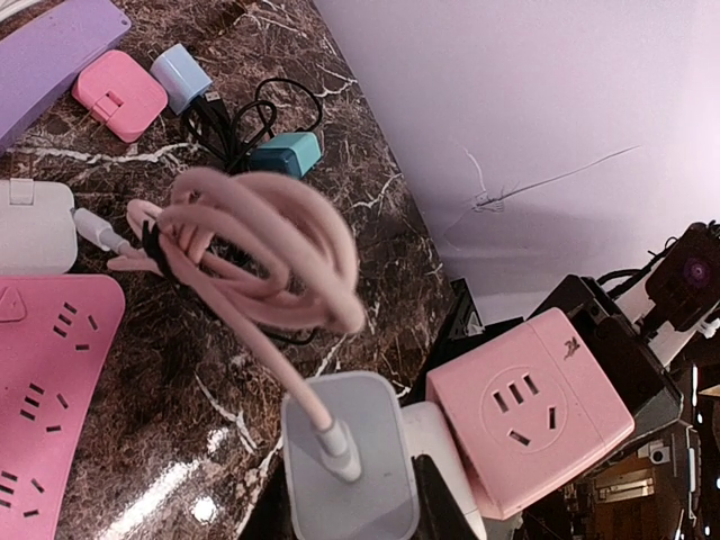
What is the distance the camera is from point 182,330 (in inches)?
9.19

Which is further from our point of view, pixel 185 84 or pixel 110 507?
pixel 185 84

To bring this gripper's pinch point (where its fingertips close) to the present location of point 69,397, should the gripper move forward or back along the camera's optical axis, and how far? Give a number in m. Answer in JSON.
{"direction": "forward", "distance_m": 0.045}

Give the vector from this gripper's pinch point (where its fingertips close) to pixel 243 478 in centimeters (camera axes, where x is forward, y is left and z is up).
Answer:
(14.0, 7.6, -8.8)

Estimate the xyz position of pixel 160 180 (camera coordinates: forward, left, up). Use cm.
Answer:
(24.7, 13.5, 6.5)

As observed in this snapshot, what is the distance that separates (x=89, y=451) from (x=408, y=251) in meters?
0.468

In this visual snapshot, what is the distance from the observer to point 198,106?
26.3 cm

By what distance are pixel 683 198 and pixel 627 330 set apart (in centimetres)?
57.4

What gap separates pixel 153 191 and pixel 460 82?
54.4 cm

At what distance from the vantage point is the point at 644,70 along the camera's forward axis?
1.448 ft

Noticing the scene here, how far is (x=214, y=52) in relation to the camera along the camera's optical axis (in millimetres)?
325

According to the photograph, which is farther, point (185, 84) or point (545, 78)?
point (545, 78)

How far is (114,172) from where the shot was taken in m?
0.216

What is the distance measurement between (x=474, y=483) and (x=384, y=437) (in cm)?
5.8

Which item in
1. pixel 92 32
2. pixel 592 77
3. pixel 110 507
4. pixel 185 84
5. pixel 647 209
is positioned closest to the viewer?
pixel 110 507

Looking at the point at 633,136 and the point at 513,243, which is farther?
the point at 513,243

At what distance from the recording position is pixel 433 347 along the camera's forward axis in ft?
1.749

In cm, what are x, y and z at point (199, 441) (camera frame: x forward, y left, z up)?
(21.7, 9.6, -10.8)

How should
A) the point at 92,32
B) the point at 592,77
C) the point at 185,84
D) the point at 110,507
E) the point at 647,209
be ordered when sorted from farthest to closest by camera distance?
the point at 647,209 → the point at 592,77 → the point at 185,84 → the point at 92,32 → the point at 110,507

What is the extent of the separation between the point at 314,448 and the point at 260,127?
0.338 meters

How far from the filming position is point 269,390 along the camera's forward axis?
0.278 m

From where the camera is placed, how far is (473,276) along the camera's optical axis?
728 millimetres

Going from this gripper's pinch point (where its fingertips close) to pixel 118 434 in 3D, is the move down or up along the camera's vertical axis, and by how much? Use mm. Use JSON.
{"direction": "down", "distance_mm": 37}

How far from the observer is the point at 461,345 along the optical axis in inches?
20.96

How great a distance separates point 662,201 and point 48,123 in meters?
0.819

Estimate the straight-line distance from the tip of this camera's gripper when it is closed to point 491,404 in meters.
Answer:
0.054

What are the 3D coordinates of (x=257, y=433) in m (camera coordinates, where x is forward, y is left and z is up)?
(0.255, 0.067, -0.116)
